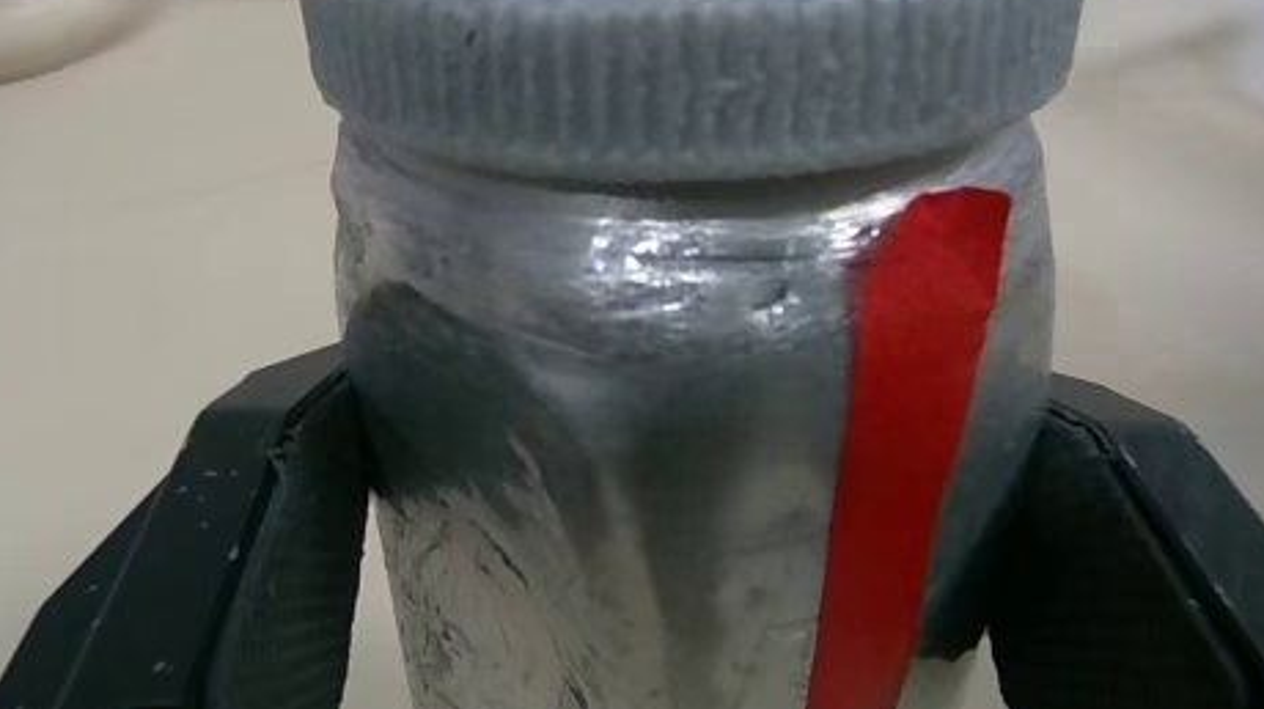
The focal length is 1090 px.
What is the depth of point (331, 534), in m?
0.08
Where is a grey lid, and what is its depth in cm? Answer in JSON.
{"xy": [539, 15], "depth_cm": 5.7}
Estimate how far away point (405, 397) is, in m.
0.07
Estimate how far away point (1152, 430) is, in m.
0.07
